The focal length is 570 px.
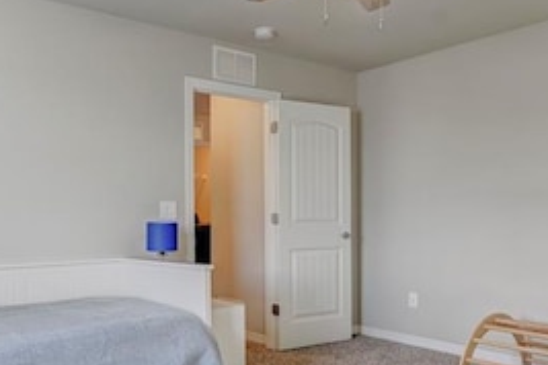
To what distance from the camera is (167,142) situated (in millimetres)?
3880

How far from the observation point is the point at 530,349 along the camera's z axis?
339 cm

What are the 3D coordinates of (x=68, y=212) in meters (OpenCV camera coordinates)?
(-1.26, 0.18, 3.37)

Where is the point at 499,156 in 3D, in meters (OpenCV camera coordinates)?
(1.62, -0.19, 4.27)

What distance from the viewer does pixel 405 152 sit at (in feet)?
15.9

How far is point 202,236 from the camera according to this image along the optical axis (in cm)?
532

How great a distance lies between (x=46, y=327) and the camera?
96.8 inches

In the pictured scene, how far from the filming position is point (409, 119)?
4.83m

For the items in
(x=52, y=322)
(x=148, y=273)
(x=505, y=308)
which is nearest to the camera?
(x=52, y=322)

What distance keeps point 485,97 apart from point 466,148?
0.40 meters

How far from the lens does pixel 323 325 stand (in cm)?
473

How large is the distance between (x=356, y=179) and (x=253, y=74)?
1426 millimetres

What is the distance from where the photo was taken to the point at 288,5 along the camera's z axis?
11.4 ft

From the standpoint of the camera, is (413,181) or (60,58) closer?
(60,58)

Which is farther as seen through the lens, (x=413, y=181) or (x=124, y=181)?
(x=413, y=181)

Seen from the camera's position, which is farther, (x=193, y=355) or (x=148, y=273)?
(x=148, y=273)

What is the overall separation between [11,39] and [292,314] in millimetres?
2859

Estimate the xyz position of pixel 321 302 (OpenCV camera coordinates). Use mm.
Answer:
(371, 992, 4741)

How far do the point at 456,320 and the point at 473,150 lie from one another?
1306 mm

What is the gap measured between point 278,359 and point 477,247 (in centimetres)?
171

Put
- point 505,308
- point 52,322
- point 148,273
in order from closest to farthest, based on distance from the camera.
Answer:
point 52,322 → point 148,273 → point 505,308

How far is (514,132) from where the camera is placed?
4.20 meters

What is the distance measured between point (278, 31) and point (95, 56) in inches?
50.7
